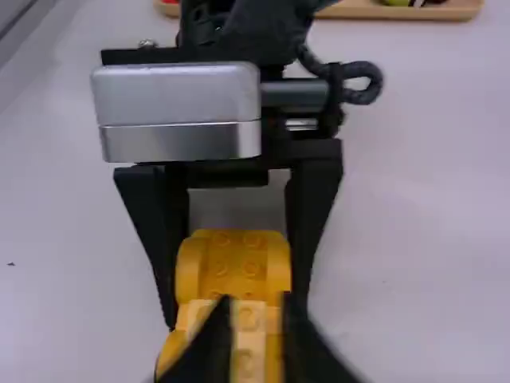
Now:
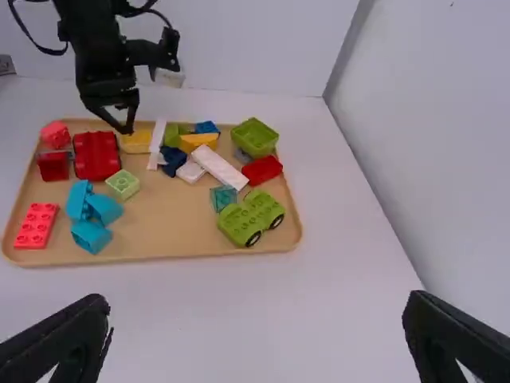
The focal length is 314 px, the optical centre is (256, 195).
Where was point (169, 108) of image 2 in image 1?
out of view
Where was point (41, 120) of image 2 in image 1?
out of view
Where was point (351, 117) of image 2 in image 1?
out of view
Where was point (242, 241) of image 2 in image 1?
out of view
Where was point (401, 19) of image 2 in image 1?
out of view
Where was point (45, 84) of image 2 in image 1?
out of view
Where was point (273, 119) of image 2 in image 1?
out of view
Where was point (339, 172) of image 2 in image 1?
out of view
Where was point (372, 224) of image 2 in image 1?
out of view
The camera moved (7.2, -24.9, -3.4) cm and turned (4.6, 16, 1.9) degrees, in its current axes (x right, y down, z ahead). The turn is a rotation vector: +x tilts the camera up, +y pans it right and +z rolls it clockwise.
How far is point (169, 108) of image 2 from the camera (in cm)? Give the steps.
In image 1: out of view, so can't triangulate
Estimated depth ≈ 60.5 cm
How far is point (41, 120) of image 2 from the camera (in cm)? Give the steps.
In image 1: out of view, so can't triangulate
Estimated depth ≈ 51.8 cm
